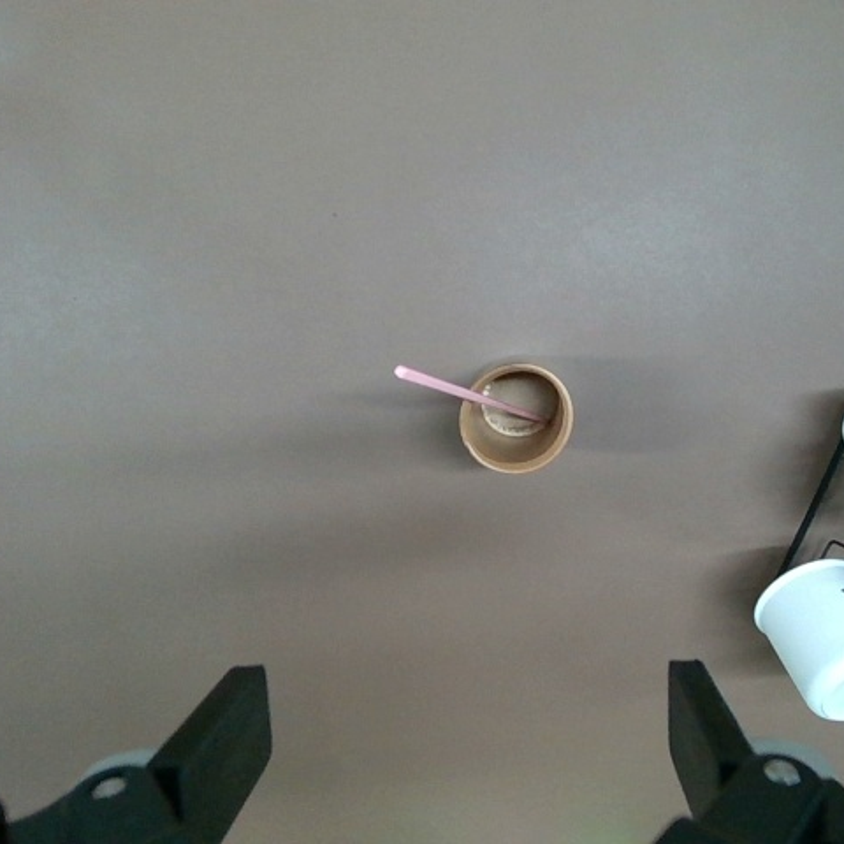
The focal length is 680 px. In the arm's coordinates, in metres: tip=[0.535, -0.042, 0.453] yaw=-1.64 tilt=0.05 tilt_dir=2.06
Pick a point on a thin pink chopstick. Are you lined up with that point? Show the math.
Thin pink chopstick: pixel (452, 391)
Going straight down, the gripper lands at: (517, 423)
Error right in the picture ~ -0.039 m
Error up in the picture ~ 0.041 m
Picture right, in the arm's axes = (cos(yaw), sin(yaw)) = (cos(-1.64), sin(-1.64)) = (-0.069, -0.998)
Picture up, in the arm's axes = (-sin(yaw), cos(yaw)) = (0.998, -0.069)
Move = error right * picture right + error up * picture up = -0.039 * (-0.069, -0.998) + 0.041 * (0.998, -0.069) = (0.044, 0.036) m
New position = tip + move = (0.535, -0.042) + (0.044, 0.036) = (0.579, -0.006) m
Distance to move = sqrt(0.044**2 + 0.036**2) = 0.057 m
Lined up (within 0.02 m)? 0.057 >= 0.02, so no
